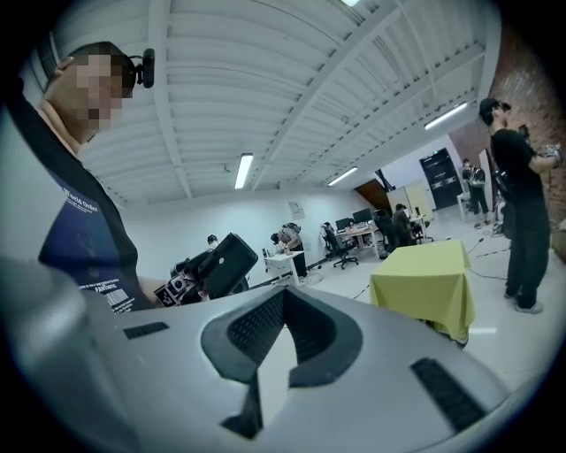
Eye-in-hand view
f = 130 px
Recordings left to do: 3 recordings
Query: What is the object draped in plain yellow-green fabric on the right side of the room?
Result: It looks like a table covered with a cloth.
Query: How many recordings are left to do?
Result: There are 3 recordings left to do.
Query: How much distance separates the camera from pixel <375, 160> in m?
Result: ~3.78m
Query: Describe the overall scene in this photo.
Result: A fisheye view shows a bright indoor workspace with white walls, a ribbed white ceiling with strip lights, and a brick wall on the right. Several people are standing or working around the room, which has desks, monitors and office chairs. A smooth grey surface with a dark-rimmed recess fills the foreground.
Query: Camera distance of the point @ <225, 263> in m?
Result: ~0.24m
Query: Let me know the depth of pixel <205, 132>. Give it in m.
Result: ~1.64m
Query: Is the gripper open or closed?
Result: It can't be told, because no gripper jaws can be clearly made out in this view.
